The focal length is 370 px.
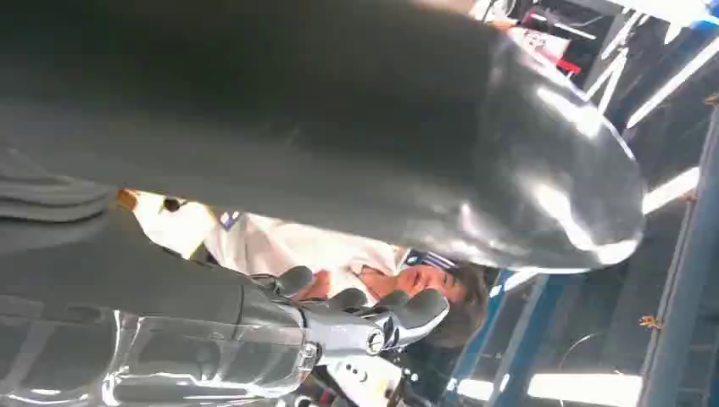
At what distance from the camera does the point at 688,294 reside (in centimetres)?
220.5

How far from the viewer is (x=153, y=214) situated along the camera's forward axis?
0.57 m

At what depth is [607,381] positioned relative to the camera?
2.32 meters

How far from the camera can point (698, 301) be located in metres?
2.19

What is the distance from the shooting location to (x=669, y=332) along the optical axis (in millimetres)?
2123

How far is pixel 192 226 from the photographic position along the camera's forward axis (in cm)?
66.4

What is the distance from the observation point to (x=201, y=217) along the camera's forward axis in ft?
2.21

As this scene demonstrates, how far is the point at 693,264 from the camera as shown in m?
2.27

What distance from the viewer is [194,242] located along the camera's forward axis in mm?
695
